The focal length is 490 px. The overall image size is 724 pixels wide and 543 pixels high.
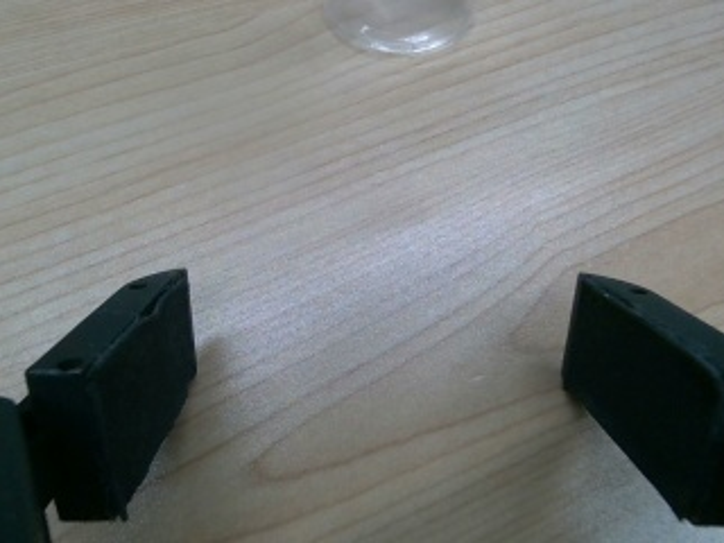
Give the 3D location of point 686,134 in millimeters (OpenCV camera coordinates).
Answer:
(91, -38, 142)

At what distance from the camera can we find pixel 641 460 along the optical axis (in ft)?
0.248

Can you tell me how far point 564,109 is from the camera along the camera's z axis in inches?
5.68

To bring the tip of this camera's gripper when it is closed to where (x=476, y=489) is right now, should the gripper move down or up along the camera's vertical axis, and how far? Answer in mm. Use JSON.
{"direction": "down", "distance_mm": 33}

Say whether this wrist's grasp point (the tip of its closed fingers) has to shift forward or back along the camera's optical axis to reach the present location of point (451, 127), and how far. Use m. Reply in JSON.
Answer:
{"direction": "forward", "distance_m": 0.024}

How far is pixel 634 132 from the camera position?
141 millimetres

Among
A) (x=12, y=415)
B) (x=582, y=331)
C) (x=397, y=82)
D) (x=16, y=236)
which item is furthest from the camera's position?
(x=397, y=82)

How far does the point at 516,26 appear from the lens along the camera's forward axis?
6.38 inches

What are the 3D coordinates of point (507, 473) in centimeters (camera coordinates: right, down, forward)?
(2.8, 3.9, 9.5)

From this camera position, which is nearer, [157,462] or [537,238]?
[157,462]

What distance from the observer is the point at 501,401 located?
10.2 cm

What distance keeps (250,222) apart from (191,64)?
0.204ft

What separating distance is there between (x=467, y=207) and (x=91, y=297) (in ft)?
0.301

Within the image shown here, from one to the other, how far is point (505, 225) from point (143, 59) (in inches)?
4.61

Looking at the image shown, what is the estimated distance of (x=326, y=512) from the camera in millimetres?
90

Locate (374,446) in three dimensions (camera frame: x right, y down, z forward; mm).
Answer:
(2, 34, 96)

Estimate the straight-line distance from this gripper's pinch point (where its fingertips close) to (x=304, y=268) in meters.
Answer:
0.018

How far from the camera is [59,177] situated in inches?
4.82

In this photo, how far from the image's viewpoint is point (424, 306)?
111mm

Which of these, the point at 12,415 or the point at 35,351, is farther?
the point at 35,351

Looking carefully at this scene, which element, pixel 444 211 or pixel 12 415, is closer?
pixel 12 415

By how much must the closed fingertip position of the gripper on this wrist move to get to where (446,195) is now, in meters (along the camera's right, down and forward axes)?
(0.019, -0.027, 0.013)

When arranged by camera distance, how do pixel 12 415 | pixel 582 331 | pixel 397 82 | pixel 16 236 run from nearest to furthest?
pixel 12 415
pixel 582 331
pixel 16 236
pixel 397 82

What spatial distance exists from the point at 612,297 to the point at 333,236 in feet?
0.202

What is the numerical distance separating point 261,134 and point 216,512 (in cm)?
9.3

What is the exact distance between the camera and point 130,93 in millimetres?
138

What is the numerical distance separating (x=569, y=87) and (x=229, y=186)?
104 mm
